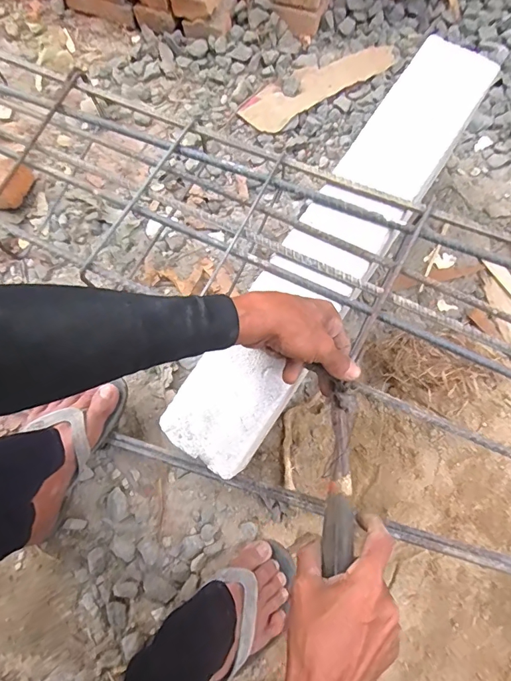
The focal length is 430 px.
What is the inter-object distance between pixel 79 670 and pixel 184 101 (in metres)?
0.888

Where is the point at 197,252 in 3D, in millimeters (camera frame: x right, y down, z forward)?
(-96, -146, 717)

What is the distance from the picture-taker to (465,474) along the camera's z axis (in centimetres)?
57.7

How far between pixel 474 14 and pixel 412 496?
0.799 m

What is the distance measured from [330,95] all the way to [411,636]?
819 millimetres

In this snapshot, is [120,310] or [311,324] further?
[311,324]

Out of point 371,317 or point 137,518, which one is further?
point 137,518

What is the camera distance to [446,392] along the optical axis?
585mm

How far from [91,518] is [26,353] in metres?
0.440

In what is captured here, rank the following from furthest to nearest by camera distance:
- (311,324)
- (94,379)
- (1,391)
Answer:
(311,324) > (94,379) > (1,391)

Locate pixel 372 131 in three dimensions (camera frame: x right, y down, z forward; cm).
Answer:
(13.6, -24.2, 50.2)

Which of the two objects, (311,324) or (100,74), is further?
(100,74)

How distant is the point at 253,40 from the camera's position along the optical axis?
76.6cm

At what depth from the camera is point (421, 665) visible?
1.711 feet

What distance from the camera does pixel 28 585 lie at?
0.583 m

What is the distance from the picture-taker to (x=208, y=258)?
2.303ft

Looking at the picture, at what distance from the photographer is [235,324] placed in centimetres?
34.3

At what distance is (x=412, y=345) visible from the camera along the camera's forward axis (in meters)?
0.623

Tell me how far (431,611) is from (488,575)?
0.086 metres

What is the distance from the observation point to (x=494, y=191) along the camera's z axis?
66.4 centimetres

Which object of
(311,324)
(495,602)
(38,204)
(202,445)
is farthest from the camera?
(38,204)

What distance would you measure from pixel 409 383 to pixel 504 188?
342 mm

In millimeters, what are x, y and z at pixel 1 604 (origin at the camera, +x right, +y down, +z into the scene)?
(-337, 350, 574)
